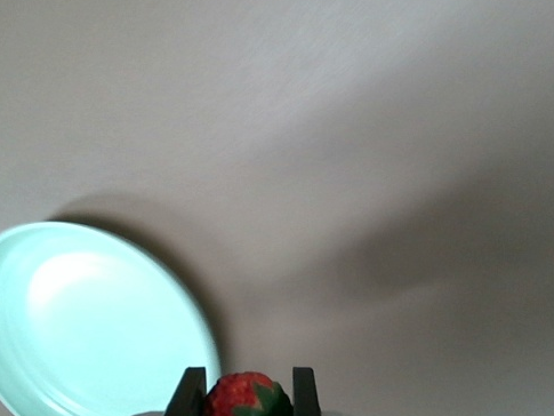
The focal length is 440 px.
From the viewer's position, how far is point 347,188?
0.832 ft

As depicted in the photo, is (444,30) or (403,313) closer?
(444,30)

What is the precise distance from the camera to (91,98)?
275 millimetres

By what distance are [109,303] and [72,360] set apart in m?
0.066

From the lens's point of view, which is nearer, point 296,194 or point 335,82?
point 335,82

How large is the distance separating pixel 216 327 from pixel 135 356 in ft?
0.228

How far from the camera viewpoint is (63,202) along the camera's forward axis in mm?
302

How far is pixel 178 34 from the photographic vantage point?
0.252 metres

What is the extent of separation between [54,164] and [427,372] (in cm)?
27.8

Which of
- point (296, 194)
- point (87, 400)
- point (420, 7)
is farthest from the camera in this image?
point (87, 400)

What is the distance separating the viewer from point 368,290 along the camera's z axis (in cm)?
26.8

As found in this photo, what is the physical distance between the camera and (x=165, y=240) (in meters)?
0.291

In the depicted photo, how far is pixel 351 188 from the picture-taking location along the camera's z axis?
0.830ft

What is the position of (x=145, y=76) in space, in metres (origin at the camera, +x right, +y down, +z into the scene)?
(-0.077, -0.078, 0.263)

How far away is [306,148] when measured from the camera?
0.253 meters

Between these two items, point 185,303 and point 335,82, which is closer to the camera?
point 335,82

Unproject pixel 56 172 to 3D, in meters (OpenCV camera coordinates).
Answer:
(-0.148, -0.024, 0.296)

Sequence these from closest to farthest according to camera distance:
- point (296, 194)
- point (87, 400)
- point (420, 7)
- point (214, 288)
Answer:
point (420, 7) → point (296, 194) → point (214, 288) → point (87, 400)

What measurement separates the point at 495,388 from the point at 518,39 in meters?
0.199

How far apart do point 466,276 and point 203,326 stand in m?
0.164

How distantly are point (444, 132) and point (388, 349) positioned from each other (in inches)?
5.37

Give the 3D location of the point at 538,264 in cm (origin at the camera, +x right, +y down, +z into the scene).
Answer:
(14.3, 3.1, 24.0)

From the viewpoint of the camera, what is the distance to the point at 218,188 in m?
0.272
